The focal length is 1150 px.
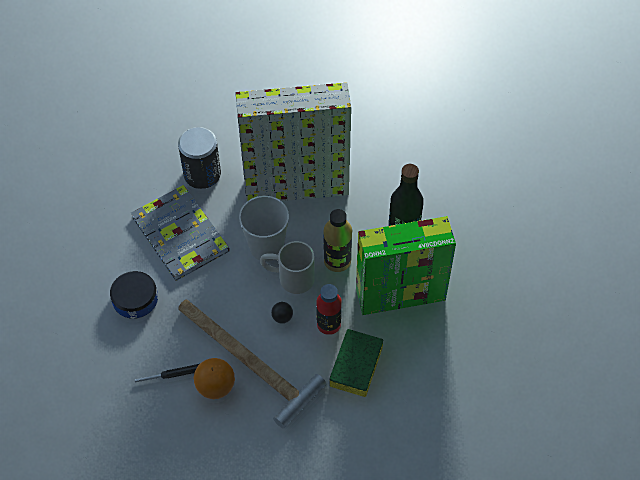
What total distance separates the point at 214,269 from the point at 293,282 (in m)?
0.165

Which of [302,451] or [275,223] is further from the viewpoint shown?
[275,223]

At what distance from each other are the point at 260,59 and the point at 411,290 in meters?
0.666

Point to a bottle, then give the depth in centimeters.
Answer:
(329, 310), 201.6 centimeters

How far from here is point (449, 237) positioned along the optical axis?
196.2cm

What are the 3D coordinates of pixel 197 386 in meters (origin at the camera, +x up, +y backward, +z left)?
(-0.253, -1.990, 0.212)

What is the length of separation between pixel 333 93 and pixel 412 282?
0.363 meters

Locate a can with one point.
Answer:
[199, 157]

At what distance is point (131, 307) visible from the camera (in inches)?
81.98

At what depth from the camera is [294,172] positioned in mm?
2166

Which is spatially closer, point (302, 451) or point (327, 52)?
point (302, 451)

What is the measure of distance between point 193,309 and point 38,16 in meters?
0.831

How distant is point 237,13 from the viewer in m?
2.504

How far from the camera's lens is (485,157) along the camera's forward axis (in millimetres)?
2298

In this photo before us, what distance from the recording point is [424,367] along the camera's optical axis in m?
2.055

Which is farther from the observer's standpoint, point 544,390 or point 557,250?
point 557,250

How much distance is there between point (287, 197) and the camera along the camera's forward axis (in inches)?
87.99

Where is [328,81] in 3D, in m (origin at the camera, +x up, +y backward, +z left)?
(0.331, -2.402, -0.018)

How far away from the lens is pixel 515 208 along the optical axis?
7.326 ft
